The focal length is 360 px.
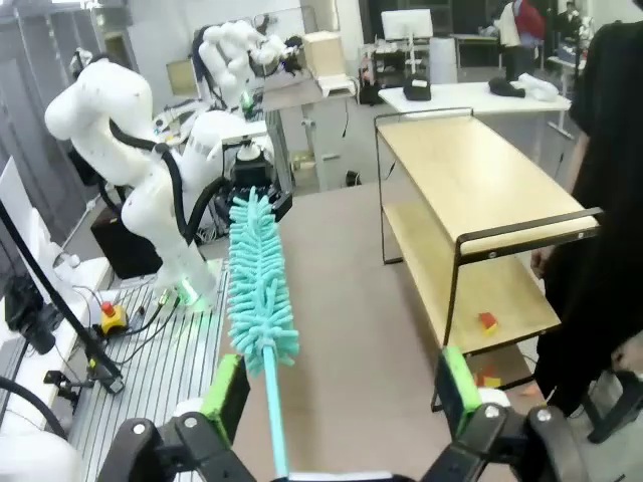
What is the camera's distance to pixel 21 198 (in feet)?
3.376

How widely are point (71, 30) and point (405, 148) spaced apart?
513.2cm

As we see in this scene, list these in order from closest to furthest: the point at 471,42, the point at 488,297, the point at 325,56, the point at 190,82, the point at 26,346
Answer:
the point at 488,297 → the point at 26,346 → the point at 325,56 → the point at 190,82 → the point at 471,42

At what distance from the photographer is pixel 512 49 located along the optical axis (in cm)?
355.5

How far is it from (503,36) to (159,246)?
4.739 meters

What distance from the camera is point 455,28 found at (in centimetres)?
484.2

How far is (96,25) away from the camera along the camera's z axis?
3881 mm

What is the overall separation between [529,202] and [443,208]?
4.65 inches

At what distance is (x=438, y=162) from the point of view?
50.7 centimetres

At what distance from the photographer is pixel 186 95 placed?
9.591 ft

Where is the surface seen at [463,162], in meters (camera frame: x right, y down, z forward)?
(0.215, -0.131, 0.502)

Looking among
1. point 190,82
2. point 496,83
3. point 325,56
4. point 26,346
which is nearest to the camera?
point 26,346

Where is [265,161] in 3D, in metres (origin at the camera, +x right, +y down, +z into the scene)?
(-0.093, -0.152, 0.608)

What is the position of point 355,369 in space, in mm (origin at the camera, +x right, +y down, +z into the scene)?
(67, 224, 653)

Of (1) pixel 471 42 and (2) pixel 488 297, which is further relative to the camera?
(1) pixel 471 42

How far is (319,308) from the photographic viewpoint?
31.07 inches

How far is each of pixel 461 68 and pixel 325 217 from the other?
5.465 m

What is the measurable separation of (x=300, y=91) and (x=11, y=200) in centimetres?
185.2

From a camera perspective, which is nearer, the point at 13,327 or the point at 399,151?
the point at 399,151

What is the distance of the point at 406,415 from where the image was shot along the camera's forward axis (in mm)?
558

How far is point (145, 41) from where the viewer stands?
4539mm

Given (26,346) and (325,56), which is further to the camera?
(325,56)

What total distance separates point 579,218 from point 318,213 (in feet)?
2.623
